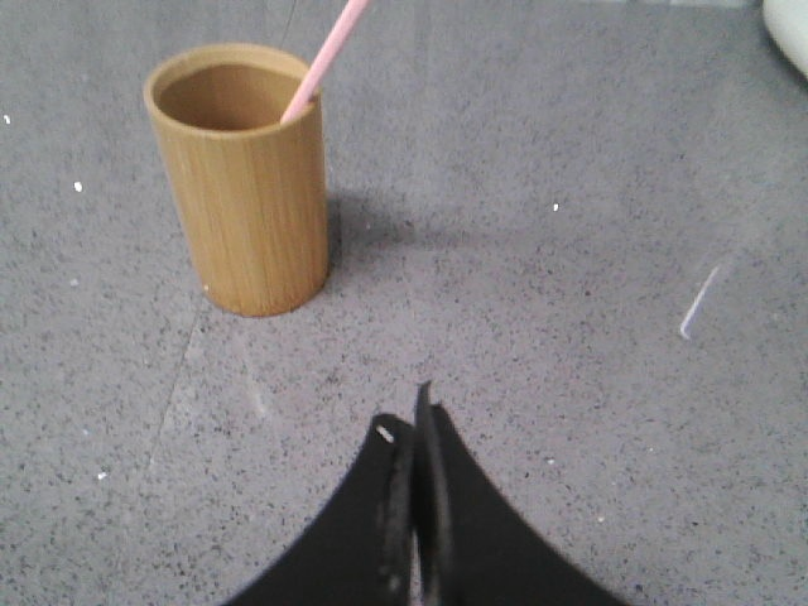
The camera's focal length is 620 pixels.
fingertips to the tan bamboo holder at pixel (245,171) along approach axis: 19 cm.
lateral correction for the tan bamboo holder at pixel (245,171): Left.
